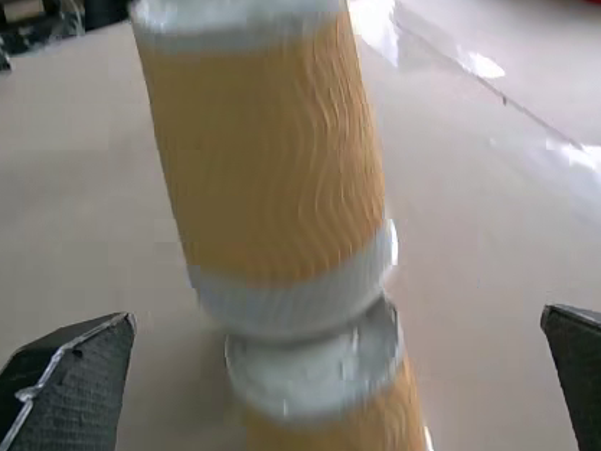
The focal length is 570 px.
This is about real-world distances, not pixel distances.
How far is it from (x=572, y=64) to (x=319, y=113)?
1.123 ft

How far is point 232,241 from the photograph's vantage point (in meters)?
0.132

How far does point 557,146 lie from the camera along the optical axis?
13.01 inches

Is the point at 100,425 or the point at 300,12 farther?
the point at 300,12

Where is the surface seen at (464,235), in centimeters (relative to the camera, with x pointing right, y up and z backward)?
(8.3, -0.6, -28.8)

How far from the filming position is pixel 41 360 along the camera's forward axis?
0.233 ft

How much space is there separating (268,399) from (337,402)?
0.060 feet

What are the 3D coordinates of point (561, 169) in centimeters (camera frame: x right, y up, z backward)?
(14.2, 3.0, -31.5)

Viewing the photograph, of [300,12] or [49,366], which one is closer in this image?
[49,366]

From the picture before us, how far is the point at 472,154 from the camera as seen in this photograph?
0.339 meters

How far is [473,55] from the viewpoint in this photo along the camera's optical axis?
0.431 m

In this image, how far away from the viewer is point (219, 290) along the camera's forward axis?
0.462ft

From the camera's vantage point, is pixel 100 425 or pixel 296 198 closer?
pixel 100 425

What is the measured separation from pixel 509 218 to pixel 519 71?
15.7 cm

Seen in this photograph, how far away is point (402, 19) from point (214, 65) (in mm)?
423

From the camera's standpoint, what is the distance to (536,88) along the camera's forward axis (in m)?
0.382

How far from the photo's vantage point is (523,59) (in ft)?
1.354

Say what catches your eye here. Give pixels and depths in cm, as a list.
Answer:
- bottom cup (337, 447): 15.0 cm
